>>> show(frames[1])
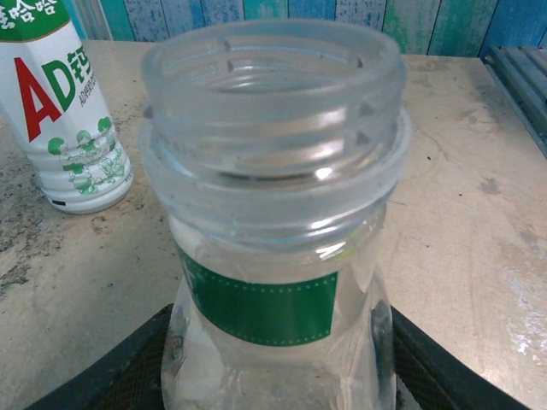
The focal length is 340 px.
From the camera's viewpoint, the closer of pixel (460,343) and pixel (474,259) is pixel (460,343).
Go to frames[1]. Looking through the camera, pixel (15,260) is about 8.9 inches away.
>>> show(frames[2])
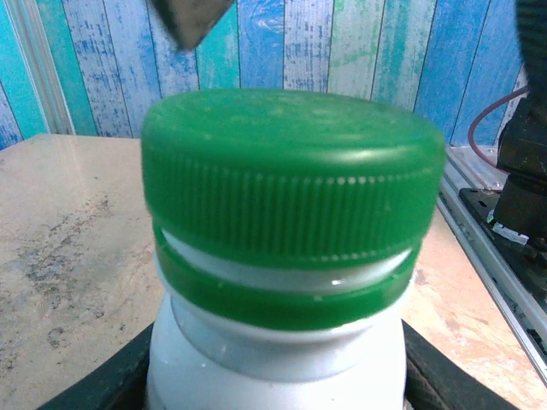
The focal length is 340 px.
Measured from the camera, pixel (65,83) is 26.4 inches away.
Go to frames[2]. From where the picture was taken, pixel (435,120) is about 24.4 inches away.
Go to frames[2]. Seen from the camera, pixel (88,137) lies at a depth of 25.2 inches.
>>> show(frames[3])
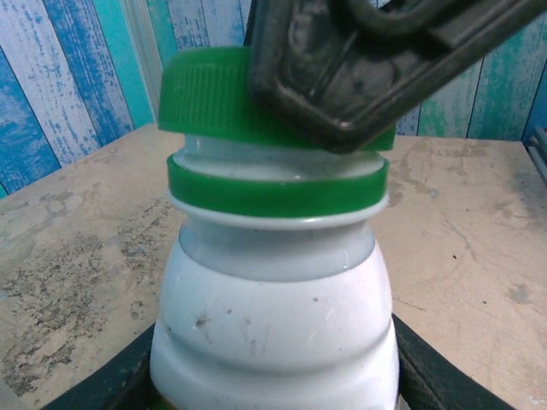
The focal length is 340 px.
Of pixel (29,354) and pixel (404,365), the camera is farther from pixel (29,354).
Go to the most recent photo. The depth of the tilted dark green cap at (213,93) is 1.8 inches.
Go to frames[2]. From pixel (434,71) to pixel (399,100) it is 2.8 inches.
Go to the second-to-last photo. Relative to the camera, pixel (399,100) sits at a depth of 23.9 inches.
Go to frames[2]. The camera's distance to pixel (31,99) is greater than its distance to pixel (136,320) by 14.9 inches.
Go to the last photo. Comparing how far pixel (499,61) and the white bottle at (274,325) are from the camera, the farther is pixel (499,61).
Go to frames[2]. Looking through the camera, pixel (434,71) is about 22.7 inches away.
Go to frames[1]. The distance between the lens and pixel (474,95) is 15.8 inches.
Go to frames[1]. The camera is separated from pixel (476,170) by 11.3 inches.
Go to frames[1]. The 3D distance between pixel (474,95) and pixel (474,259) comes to 10.7 inches.
